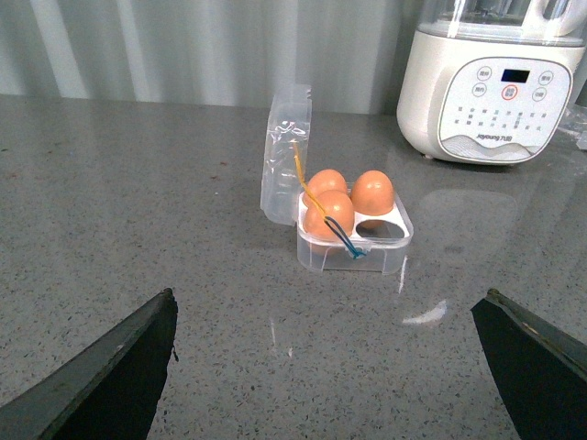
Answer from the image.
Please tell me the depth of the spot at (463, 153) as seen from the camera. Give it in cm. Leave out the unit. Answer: 49.7
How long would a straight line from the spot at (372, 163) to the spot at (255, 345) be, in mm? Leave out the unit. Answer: 354
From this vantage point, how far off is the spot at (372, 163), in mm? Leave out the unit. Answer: 525
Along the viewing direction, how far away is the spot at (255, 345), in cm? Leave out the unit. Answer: 24.8
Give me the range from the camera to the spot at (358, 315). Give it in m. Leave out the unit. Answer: 0.275
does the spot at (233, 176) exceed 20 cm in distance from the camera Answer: yep
